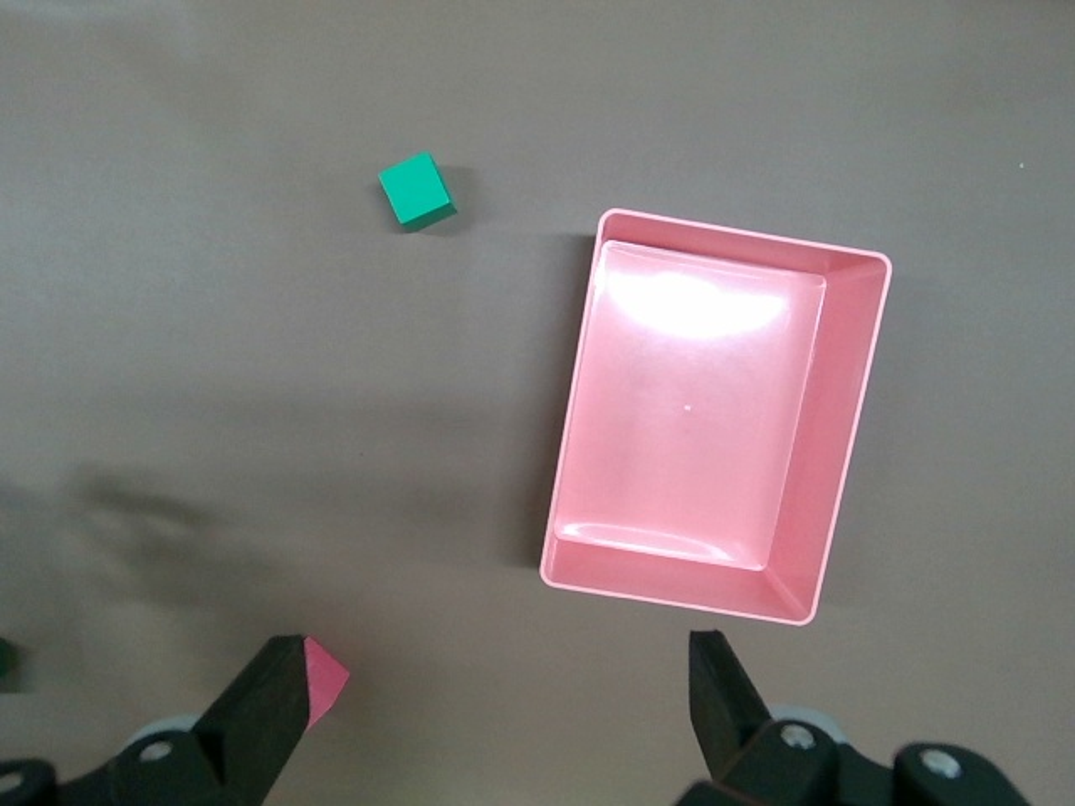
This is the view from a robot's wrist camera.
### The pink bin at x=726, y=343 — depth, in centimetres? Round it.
~63 centimetres.

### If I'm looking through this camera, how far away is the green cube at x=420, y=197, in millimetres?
~569 millimetres.

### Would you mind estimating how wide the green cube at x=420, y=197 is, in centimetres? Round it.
~5 centimetres.

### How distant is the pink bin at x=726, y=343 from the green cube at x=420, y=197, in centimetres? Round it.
~32 centimetres.

